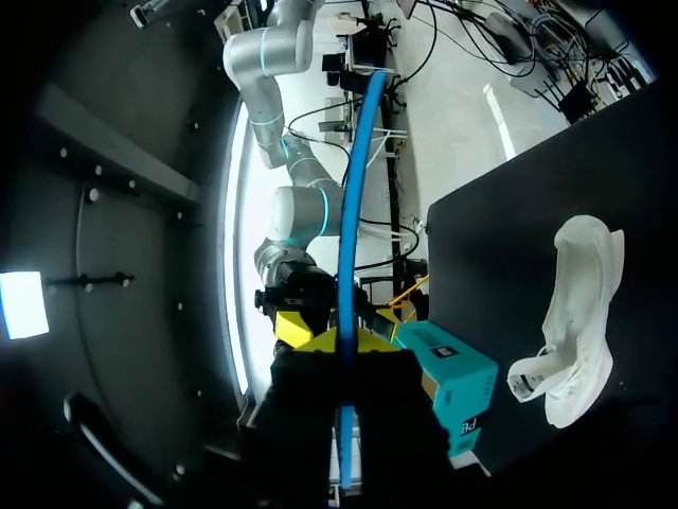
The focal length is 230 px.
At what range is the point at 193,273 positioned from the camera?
9.053 feet

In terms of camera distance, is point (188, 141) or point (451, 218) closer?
point (451, 218)

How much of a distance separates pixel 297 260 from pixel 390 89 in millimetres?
3324

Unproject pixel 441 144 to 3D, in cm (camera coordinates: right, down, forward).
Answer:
(95.5, -102.8, 187.5)

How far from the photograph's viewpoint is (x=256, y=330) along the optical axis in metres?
3.140

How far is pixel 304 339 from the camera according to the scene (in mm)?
163

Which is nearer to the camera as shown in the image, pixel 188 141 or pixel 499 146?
pixel 499 146

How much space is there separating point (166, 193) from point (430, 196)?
10.198ft

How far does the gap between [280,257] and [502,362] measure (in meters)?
0.483

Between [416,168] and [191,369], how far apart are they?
14.572 feet

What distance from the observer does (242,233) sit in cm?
310.9

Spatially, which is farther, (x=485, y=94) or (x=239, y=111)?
(x=239, y=111)

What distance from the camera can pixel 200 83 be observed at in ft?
8.211

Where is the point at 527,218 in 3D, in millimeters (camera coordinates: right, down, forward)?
(327, -54, 297)

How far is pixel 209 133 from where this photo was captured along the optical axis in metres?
2.851

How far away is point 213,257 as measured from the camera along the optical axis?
2.810 meters

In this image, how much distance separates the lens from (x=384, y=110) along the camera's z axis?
3.222m

